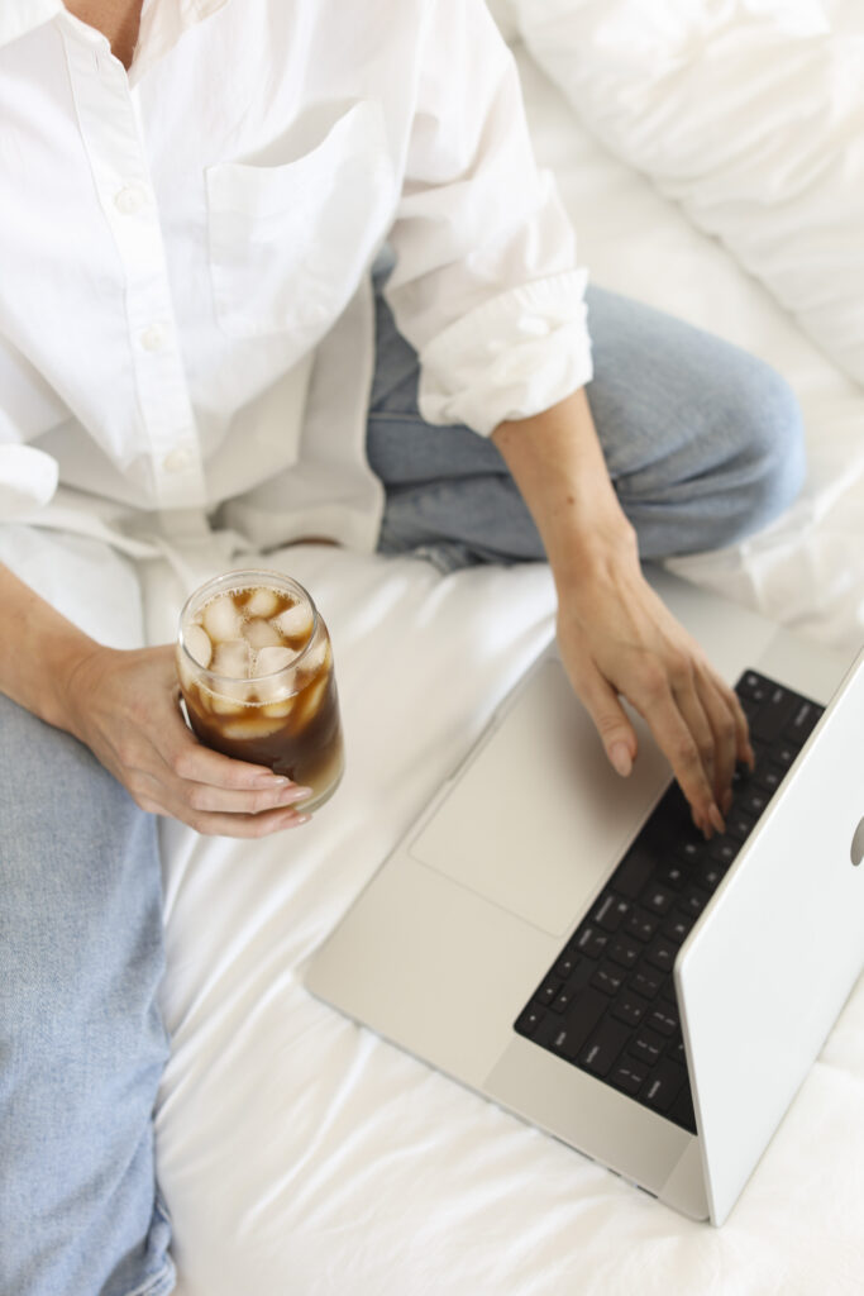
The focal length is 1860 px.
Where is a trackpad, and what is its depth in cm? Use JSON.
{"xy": [542, 808], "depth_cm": 106.0}
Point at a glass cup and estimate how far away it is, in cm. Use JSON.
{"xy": [262, 680], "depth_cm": 88.2}
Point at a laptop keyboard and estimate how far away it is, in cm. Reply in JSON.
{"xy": [654, 923], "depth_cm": 101.4}
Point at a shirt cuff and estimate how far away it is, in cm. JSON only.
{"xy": [509, 356], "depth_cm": 110.1}
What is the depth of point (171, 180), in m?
1.008
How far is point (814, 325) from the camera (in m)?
1.279
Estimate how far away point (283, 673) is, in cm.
88.7
